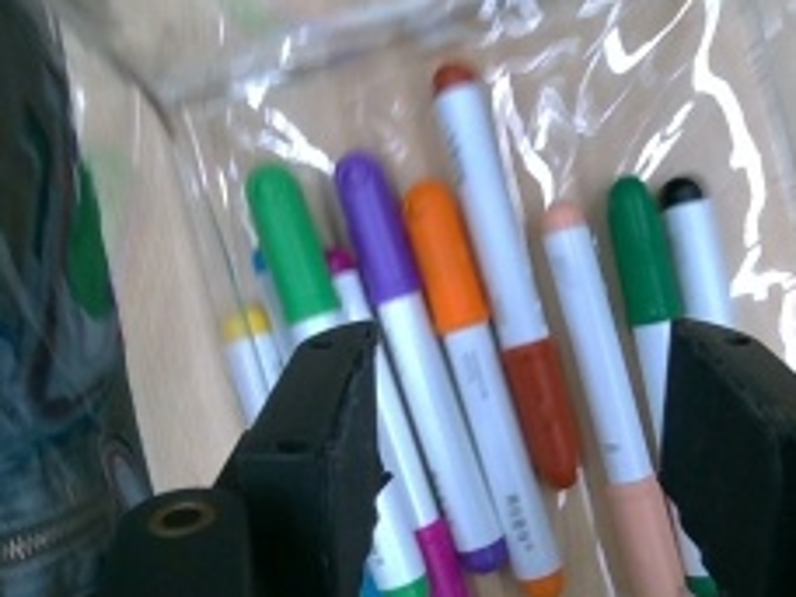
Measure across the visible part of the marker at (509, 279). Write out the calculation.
Actual size ≈ 13.5 cm
Endpoints: (453, 66), (564, 488)
Size in pixels = √((564 - 453)² + (488 - 66)²) = 436 px
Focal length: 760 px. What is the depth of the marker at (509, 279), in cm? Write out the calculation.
Depth = focal length × actual size / size in pixels = 760 × 13.5 / 436 = 23.5 cm
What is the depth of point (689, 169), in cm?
25.0
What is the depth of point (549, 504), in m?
0.247
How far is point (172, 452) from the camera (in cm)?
24.0
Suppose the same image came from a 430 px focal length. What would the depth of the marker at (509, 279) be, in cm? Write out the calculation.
Depth = focal length × actual size / size in pixels = 430 × 13.5 / 436 = 13.3 cm
